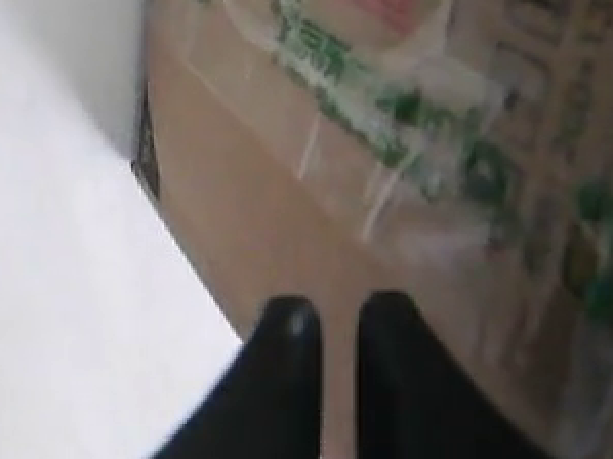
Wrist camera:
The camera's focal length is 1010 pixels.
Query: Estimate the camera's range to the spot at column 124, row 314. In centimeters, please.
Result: The camera is 28.3 cm from the spot at column 124, row 314.
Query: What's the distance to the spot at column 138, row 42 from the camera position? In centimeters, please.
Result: Approximately 24.6 cm.
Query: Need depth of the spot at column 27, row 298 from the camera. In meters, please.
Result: 0.266 m.
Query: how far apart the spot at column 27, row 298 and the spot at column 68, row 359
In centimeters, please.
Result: Straight line: 2.5 cm.
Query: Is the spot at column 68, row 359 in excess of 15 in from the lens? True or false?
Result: False.
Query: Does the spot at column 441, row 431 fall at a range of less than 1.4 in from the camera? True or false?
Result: False.
